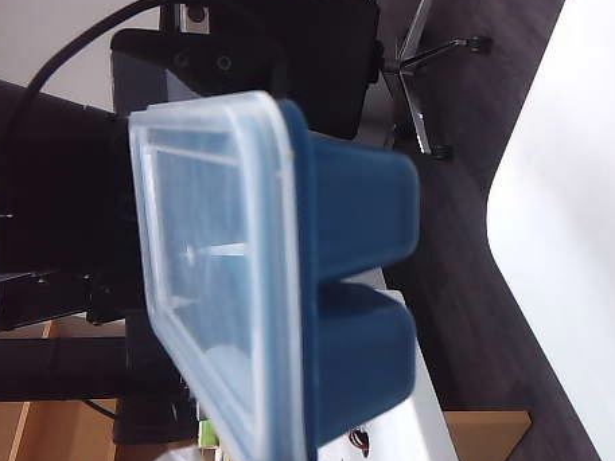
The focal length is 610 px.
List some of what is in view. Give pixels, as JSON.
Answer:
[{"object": "tray", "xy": [361, 355]}]

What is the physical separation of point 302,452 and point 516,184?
389 mm

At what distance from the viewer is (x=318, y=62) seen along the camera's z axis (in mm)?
1953

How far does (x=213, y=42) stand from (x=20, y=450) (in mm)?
3615

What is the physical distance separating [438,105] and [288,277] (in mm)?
2293

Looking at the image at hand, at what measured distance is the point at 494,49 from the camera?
1.877 metres

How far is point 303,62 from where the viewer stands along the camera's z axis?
6.383 feet

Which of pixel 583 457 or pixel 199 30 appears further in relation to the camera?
pixel 583 457

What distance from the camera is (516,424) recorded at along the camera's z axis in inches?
61.07

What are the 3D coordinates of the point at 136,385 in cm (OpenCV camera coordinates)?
(-13.1, 11.9, 47.7)

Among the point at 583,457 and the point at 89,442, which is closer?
the point at 583,457

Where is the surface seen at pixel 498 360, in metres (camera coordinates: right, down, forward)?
(0.551, 0.377, 1.738)

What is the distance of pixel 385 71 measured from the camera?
2.441m

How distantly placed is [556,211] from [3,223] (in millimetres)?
320

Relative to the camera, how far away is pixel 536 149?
0.420 m

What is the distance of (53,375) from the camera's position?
47.0cm

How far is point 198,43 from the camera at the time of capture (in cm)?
21.7

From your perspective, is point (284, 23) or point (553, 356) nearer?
point (553, 356)
